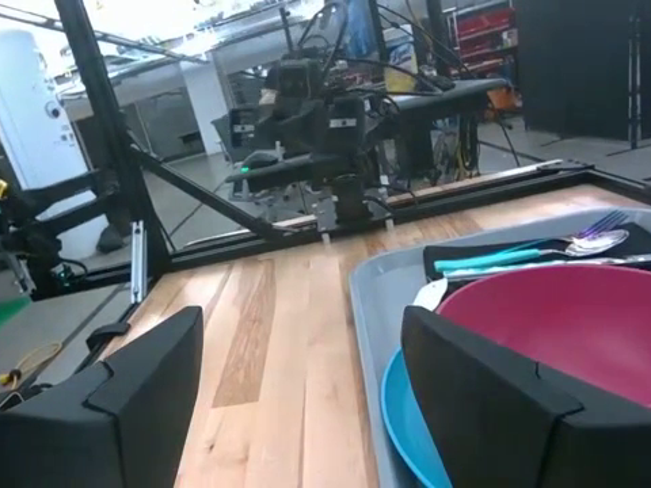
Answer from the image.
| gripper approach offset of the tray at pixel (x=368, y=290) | 382 mm. |
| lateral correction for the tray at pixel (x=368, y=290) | Right. |
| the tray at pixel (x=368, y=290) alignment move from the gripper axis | Right 116 mm; down 178 mm. |
